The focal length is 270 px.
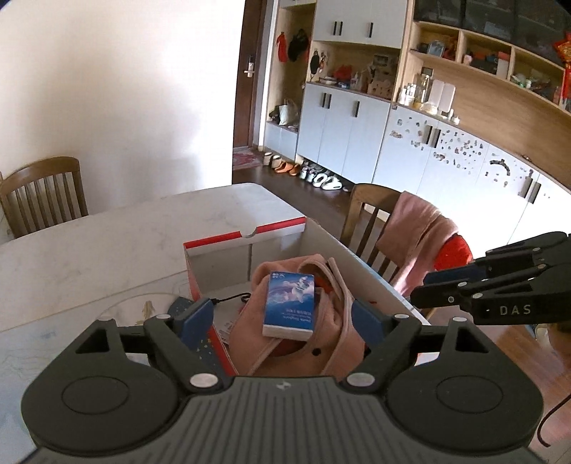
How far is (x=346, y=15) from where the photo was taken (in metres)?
1.72

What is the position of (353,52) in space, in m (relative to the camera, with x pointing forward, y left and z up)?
(2.122, -0.697, 1.835)

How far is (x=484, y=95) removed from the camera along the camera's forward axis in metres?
1.34

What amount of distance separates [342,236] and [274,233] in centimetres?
56.6

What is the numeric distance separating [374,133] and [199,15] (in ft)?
5.23

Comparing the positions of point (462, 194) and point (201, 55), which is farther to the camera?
point (462, 194)

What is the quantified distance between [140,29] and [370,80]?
201.1cm

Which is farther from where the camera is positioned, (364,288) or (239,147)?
(239,147)

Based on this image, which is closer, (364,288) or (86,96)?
(364,288)

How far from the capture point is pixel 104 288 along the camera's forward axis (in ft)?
1.28

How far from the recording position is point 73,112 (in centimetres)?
80.1

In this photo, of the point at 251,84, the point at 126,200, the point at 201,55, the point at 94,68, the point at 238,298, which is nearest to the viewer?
the point at 238,298

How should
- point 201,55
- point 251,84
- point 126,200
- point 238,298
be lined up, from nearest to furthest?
point 238,298 → point 201,55 → point 126,200 → point 251,84

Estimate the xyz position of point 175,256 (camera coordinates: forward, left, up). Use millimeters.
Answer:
(484, 203, -33)

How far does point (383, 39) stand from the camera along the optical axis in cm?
158.7

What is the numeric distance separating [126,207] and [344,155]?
6.841ft

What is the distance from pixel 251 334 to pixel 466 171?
184.0 centimetres

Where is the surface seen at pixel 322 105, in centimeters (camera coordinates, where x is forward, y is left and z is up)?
(232.5, -38.5, 126.6)

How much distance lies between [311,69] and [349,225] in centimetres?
222.3

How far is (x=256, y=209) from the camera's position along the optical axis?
2.152 feet

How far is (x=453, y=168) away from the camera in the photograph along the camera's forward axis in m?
1.55

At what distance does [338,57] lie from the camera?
89.81 inches

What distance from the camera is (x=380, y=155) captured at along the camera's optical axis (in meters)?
2.02
